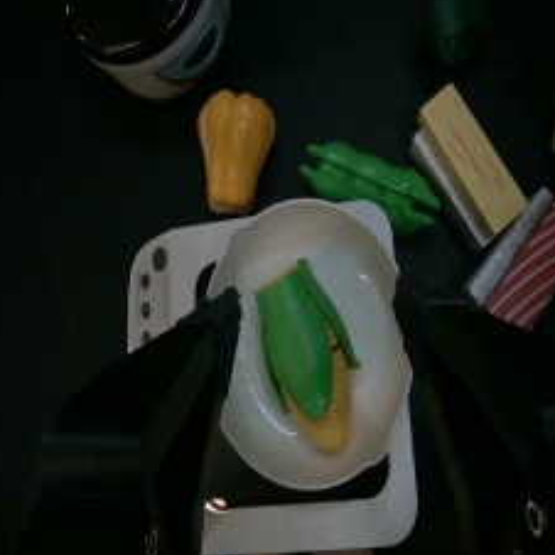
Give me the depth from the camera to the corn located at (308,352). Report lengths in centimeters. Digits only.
22.3
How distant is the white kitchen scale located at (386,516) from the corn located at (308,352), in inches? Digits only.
3.7
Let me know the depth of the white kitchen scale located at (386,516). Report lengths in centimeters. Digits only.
23.6
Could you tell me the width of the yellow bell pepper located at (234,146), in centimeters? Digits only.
4.4
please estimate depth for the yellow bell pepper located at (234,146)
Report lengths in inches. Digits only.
10.2
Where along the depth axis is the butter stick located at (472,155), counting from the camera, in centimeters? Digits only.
24.1
